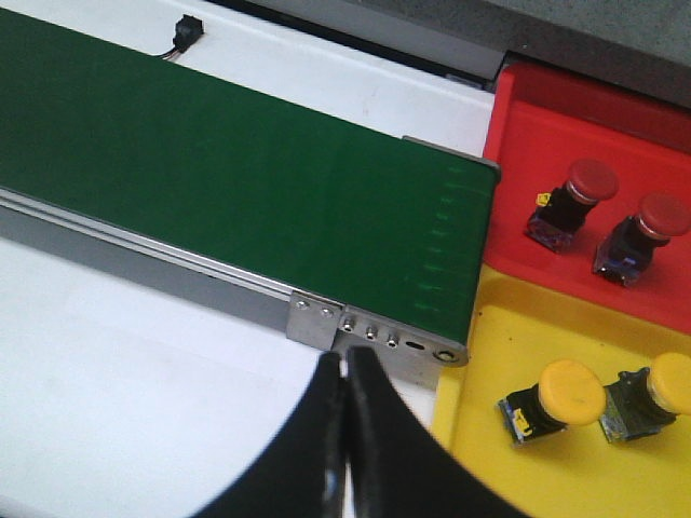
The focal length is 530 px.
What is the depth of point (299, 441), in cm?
7.9
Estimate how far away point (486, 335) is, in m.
0.396
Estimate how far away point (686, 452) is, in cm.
36.6
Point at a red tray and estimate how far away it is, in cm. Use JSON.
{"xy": [555, 118], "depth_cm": 53.6}
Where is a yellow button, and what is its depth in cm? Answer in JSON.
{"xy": [569, 389], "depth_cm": 29.8}
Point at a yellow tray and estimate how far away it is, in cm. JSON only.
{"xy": [572, 474], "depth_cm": 34.8}
